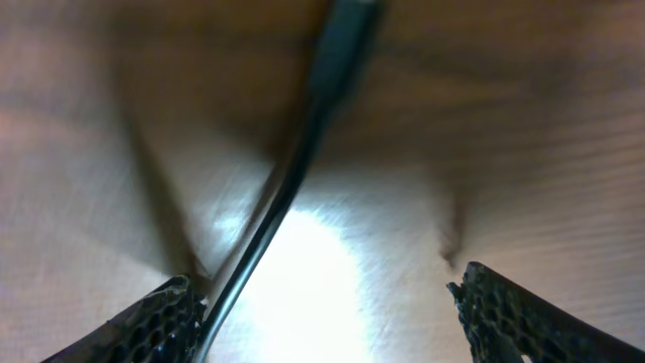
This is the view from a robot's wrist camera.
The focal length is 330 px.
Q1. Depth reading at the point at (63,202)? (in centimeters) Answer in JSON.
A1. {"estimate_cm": 8.6}

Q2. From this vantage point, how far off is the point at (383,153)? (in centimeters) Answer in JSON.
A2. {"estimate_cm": 8.9}

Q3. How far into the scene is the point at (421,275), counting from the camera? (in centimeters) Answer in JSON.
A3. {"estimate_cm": 10.8}

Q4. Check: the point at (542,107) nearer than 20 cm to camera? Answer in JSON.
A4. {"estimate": true}

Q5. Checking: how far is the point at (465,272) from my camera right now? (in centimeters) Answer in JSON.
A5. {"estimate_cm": 10.4}

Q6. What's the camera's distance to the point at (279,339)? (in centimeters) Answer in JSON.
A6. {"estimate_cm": 11.4}

